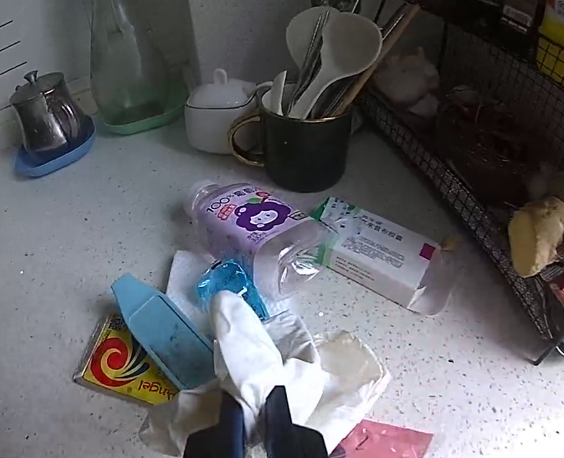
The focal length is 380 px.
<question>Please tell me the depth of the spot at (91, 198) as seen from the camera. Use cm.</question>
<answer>Looks like 38.9 cm.</answer>
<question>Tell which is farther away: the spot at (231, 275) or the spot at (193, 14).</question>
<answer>The spot at (193, 14) is the farther one.</answer>
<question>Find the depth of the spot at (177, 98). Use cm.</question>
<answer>Close to 48.8 cm.</answer>
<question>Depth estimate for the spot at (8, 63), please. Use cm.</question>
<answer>Maybe 43.0 cm.</answer>
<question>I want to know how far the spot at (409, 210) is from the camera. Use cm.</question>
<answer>Somewhere near 36.5 cm.</answer>
